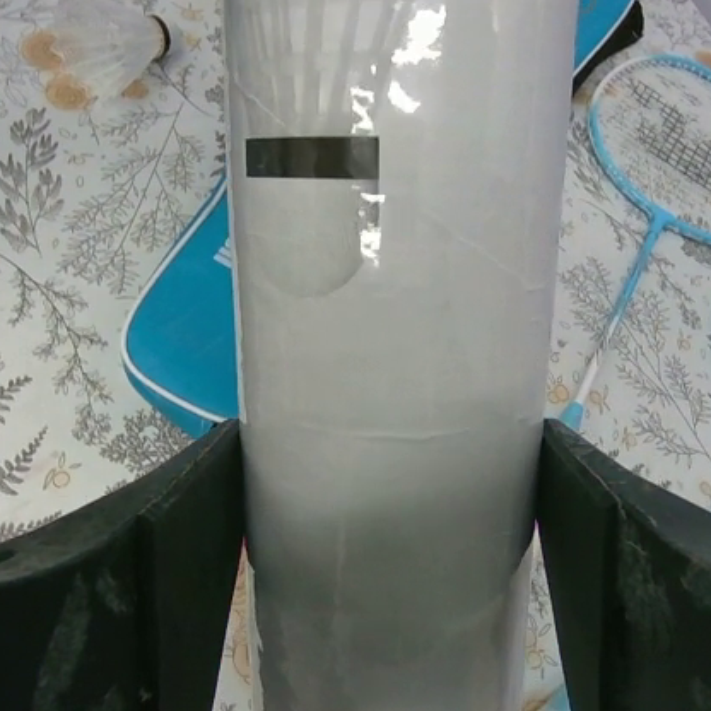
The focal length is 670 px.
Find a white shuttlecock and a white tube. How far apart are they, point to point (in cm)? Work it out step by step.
White shuttlecock: pixel (105, 45), depth: about 45.3 cm
White tube: pixel (397, 238), depth: about 9.9 cm
Offset across the image: about 27.7 cm
Depth offset = 45.3 - 9.9 = 35.4 cm
Straight-line distance = sqrt(offset across the image^2 + depth offset^2) = sqrt(27.7^2 + 35.4^2) = 44.9 cm
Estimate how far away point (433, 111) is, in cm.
9.5
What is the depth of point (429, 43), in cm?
9.2
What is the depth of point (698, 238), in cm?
52.7
